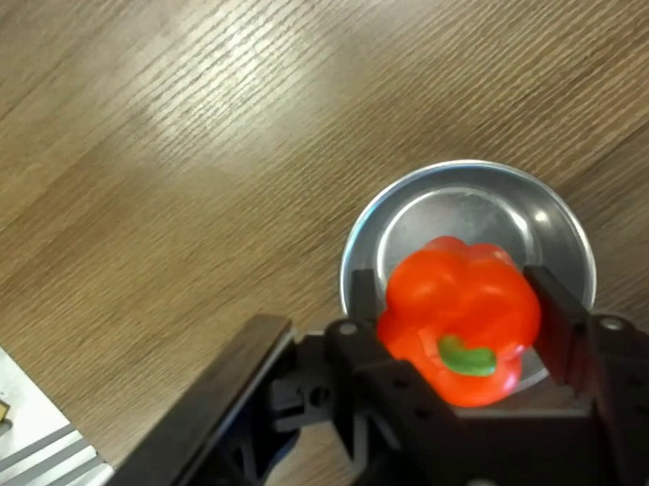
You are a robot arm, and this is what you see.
Prompt: The green stem at (468,360) nearer to the lens than the surface at (218,132)?
Response: yes

Prompt: What's the camera's distance to the bowl at (468,207)? Roughly is fine. Tell me briefly.
Response: I'd estimate 11 in.

Prompt: Out of the surface at (271,243) and the surface at (493,367), which is closer in? Tell me briefly.
Response: I'd say the surface at (493,367).

Prompt: For this image, determine the depth of the surface at (344,33). Roughly is fine. Tell me briefly.
Response: The surface at (344,33) sits about 11 in away.

Prompt: distance from camera to the surface at (5,17)? Roughly is fine. Tell me briefly.
Response: 12 in or so.

Prompt: Work out whether the surface at (608,53) or the surface at (107,299) is the more distant one. Tell me briefly.
Response: Probably the surface at (107,299).

Prompt: How far apart, point to point, are the surface at (271,243) and the surface at (218,132)? Roughly is fine. Tell me briefly.
Response: The distance is about 3 in.

